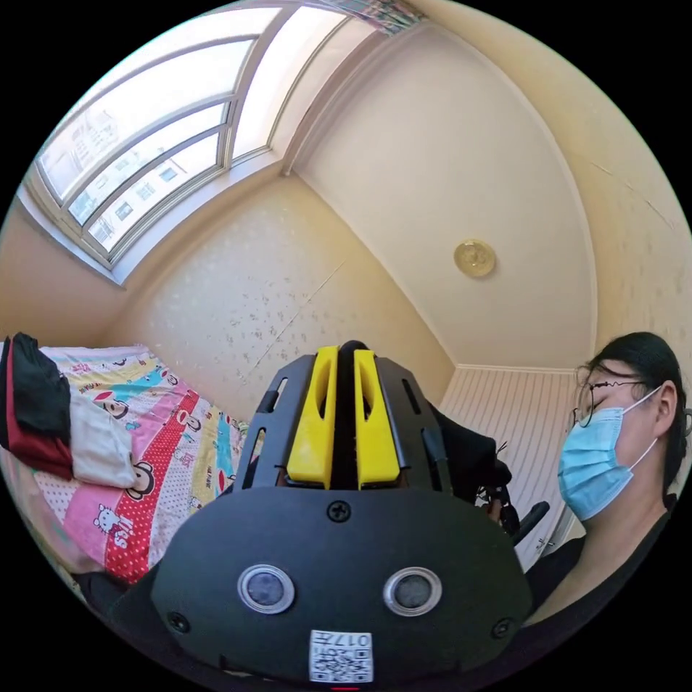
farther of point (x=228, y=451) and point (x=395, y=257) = Point (x=395, y=257).
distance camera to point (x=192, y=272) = 5.2 feet.
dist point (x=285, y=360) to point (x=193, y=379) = 3.1 feet.
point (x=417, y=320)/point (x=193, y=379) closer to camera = Point (x=193, y=379).
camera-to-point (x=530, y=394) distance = 6.5 feet.
